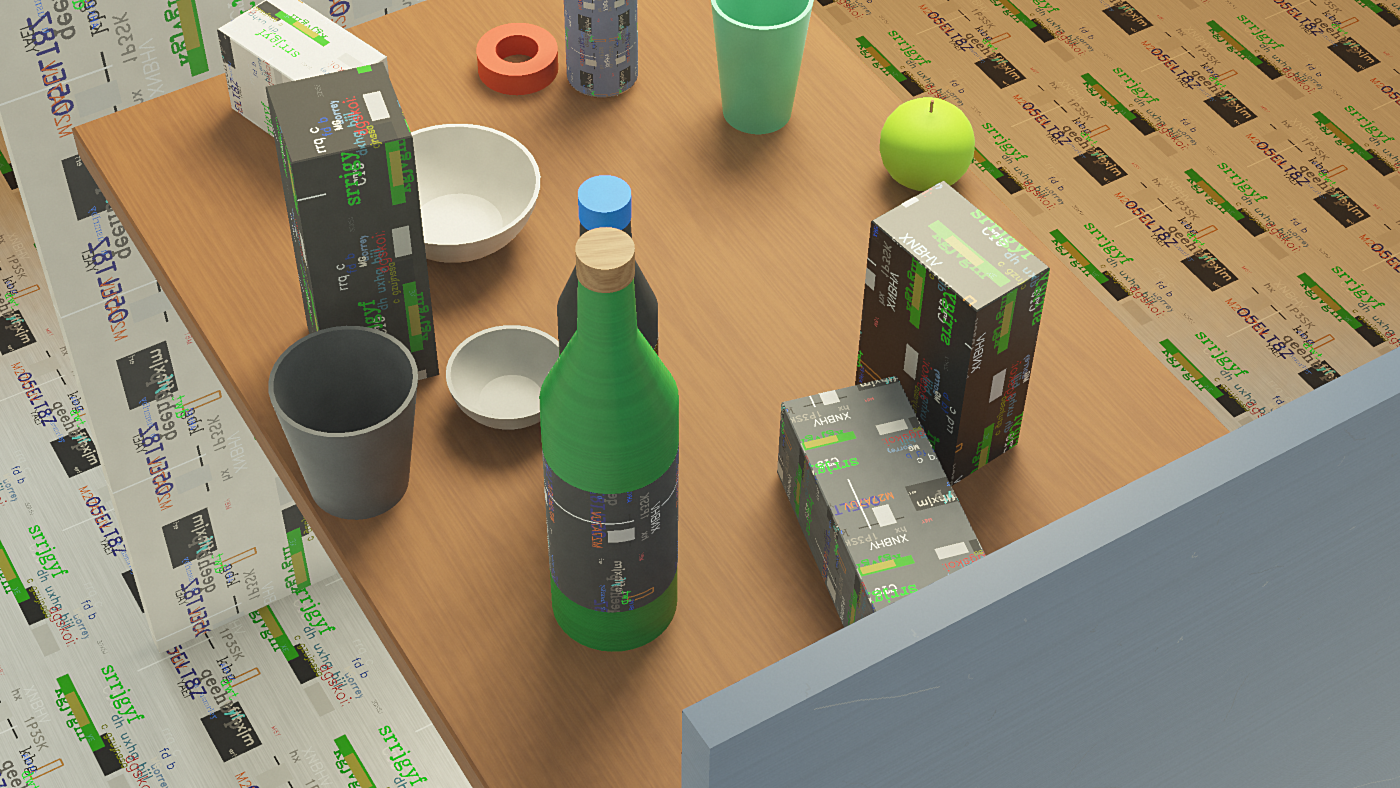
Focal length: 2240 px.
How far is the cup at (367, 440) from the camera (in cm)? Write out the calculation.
Actual span ≈ 11.7 cm
Opposite edges: (321, 330), (395, 504)
Span in pixels = √((395 − 321)² + (504 − 330)²) = 189 px
Depth = focal length × actual span / span in pixels = 2240 × 11.7 / 189 = 138.7 cm
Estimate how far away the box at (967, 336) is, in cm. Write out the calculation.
Actual span ≈ 11.1 cm
Opposite edges: (861, 317), (1034, 349)
Span in pixels = √((1034 − 861)² + (349 − 317)²) = 176 px
Depth = focal length × actual span / span in pixels = 2240 × 11.1 / 176 = 141.3 cm
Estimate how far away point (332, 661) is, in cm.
244.1
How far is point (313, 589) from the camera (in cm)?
250.4
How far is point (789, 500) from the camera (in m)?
1.41
